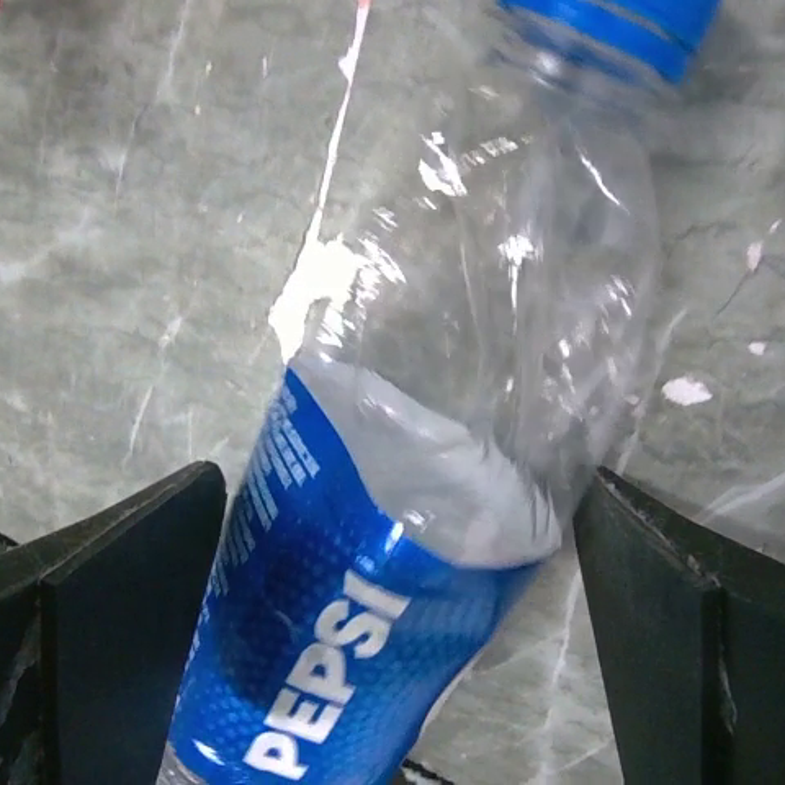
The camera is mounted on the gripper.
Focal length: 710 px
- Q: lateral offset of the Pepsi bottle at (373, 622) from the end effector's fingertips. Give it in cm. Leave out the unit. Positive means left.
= +0.3
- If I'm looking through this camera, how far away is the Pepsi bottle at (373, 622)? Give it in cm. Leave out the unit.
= 12.0
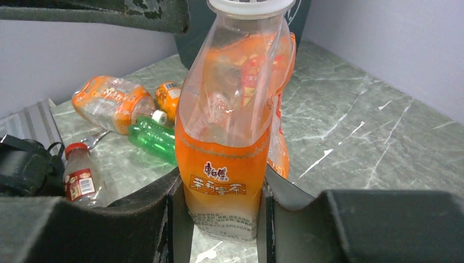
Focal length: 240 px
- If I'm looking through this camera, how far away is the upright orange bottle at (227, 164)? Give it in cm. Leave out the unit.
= 9.0
